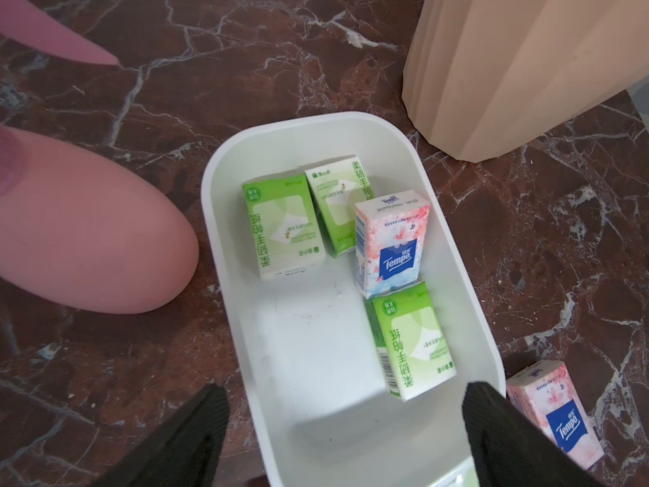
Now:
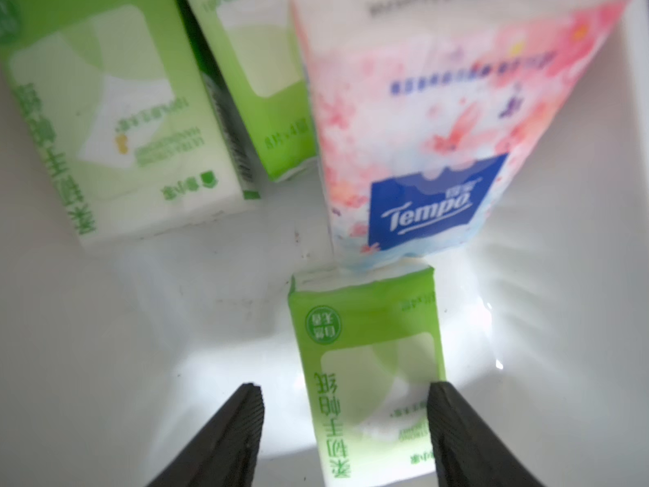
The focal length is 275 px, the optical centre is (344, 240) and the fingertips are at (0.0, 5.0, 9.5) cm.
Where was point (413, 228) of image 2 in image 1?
[394, 268]
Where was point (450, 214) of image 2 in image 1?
[405, 261]
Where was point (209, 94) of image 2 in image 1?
[318, 223]
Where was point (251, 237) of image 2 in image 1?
[314, 283]
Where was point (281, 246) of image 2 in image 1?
[327, 289]
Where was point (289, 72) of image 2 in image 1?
[346, 218]
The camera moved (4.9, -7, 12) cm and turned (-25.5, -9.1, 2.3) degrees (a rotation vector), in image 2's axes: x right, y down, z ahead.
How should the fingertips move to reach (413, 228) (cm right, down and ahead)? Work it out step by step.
Same point in image 1: (394, 268)
Lens distortion: small
Without the rotation = (394, 268) rotated by (25.5, 9.1, -2.3) degrees = (445, 136)
Shift in y = 136 - 228 = -92 px
Pixels from centre = 136 - 240 = -104 px
Depth = (focal length * move down - pixels from centre * move ahead) / shift = (275 * (-7) - (-104) * 12) / (-92) = (-1925 - (-1248)) / (-92) = -677 / (-92) = 7.4 cm
Right of the camera = (x - centre x) * depth / focal length = (413 - 344) * 7.4 / 275 = 1.9 cm
Down from the camera = (y - centre y) * depth / focal length = (228 - 240) * 7.4 / 275 = -0.3 cm
From the fingertips = (right, down, depth) - fingertips = (1.9, -0.3, 7.4) - (0.0, 5.0, 9.5) = (1.9, -5.3, -2.1) cm
Would closing now pinch that exact spot? no
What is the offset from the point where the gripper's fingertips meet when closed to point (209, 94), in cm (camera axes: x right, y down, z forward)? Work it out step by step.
Same point in image 1: (318, 223)
Lens distortion: small
Without the rotation = (318, 223) rotated by (25.5, 9.1, -2.3) degrees = (358, 88)
Shift in x = 358 - 209 = 149 px
Pixels from centre = 358 - 344 = 14 px
Depth = (focal length * move right - pixels from centre * move ahead) / shift = (275 * 4.9 - 14 * 12) / 149 = (1347.5 - 168) / 149 = 1179.5 / 149 = 7.9 cm
Right of the camera ~ -3.9 cm
Down from the camera ~ -3.9 cm
From the fingertips = (right, down, depth) - fingertips = (-3.9, -3.9, 7.9) - (0.0, 5.0, 9.5) = (-3.9, -8.9, -1.6) cm
Would closing now pinch that exact spot? no
